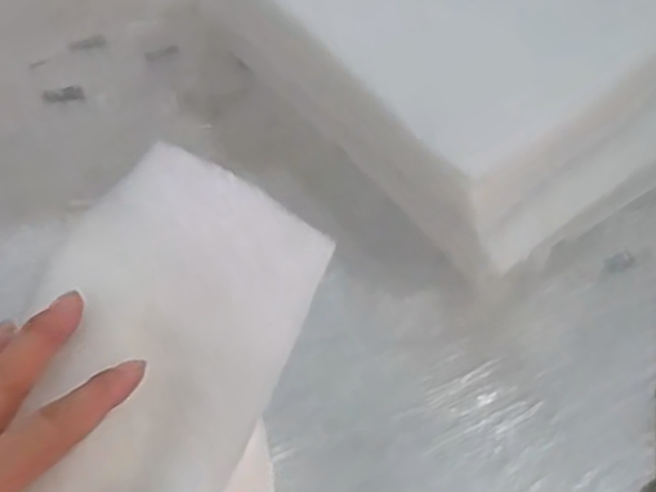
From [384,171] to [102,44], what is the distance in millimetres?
457

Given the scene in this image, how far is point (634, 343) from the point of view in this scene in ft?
2.891

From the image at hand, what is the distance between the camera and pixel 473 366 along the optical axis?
85.2 centimetres

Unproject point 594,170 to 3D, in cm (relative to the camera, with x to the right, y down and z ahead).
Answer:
(28.5, -8.1, 88.5)

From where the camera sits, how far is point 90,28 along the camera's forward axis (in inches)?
45.25

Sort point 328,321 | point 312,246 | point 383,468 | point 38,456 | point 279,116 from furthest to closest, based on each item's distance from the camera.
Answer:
point 279,116
point 328,321
point 383,468
point 312,246
point 38,456

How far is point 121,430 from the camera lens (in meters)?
0.417

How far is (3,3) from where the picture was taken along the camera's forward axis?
45.64 inches

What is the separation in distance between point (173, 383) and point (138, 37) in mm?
813

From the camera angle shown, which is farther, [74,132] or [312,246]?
[74,132]

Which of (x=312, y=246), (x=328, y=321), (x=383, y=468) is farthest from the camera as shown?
(x=328, y=321)

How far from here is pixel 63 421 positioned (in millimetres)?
370

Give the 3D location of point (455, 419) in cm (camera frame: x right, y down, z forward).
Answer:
(12.5, 16.9, 82.3)

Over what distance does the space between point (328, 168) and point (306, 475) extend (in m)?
0.360

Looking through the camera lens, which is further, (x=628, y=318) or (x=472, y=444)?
(x=628, y=318)

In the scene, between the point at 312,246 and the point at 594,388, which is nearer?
the point at 312,246

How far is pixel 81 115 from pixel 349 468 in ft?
1.831

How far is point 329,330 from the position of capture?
88.4 centimetres

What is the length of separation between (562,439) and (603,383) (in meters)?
0.081

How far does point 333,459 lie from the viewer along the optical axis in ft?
2.633

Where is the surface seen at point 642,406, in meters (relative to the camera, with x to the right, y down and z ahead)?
(0.313, 0.159, 0.837)

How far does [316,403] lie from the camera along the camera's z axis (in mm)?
827

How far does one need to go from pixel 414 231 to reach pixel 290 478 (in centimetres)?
30.0
